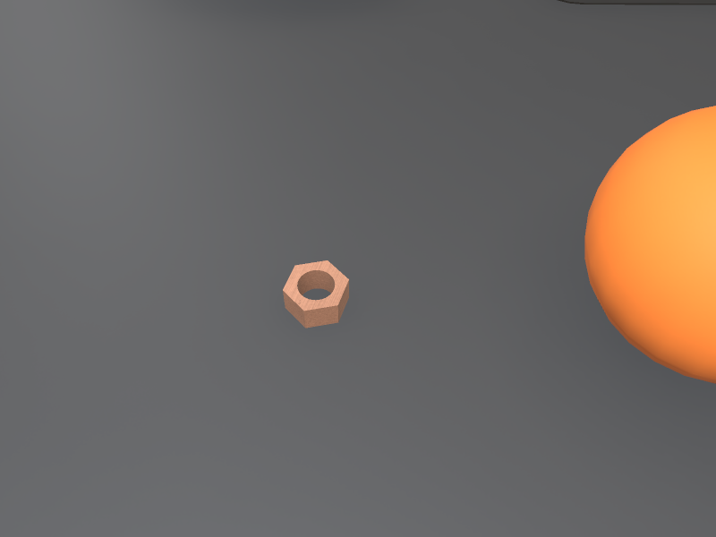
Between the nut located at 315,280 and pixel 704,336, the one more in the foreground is pixel 704,336.
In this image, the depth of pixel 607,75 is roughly three hundred eleven millimetres.
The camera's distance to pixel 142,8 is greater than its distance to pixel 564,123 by fifty-seven millimetres.
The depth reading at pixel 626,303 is one hundred eighty-five millimetres.
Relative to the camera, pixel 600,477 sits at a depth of one hundred ninety millimetres.
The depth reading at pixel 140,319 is two hundred twenty-four millimetres.
